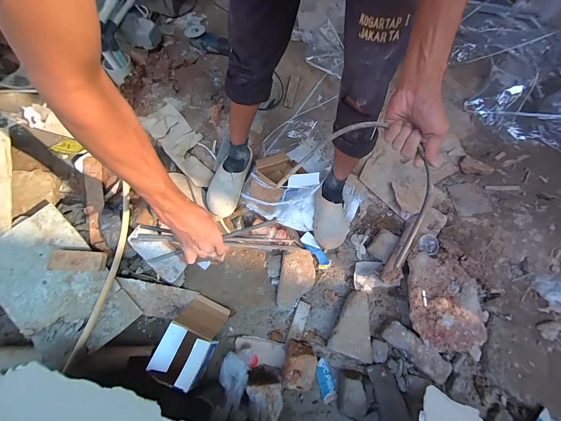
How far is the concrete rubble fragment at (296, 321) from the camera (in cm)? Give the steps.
Endpoints: (301, 300), (288, 341)
True size ≈ 13.7 cm
Apparent size = sqrt((301 - 288)^2 + (341 - 300)^2) = 43 px
Focal length ≈ 250 px
Depth = focal length * true size / apparent size = 250 * 13.7 / 43 = 79.7 cm
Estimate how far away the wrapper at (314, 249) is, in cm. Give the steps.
Endpoints: (303, 234), (326, 268)
True size ≈ 14.7 cm
Apparent size = sqrt((326 - 303)^2 + (268 - 234)^2) = 41 px
Depth = focal length * true size / apparent size = 250 * 14.7 / 41 = 89.6 cm
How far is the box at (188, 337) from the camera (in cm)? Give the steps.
Endpoints: (211, 300), (166, 386)
True size ≈ 27.5 cm
Apparent size = sqrt((211 - 166)^2 + (386 - 300)^2) = 97 px
Depth = focal length * true size / apparent size = 250 * 27.5 / 97 = 70.9 cm
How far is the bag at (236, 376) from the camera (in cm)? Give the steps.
Endpoints: (237, 353), (226, 406)
True size ≈ 15.6 cm
Apparent size = sqrt((237 - 226)^2 + (406 - 353)^2) = 54 px
Depth = focal length * true size / apparent size = 250 * 15.6 / 54 = 72.2 cm
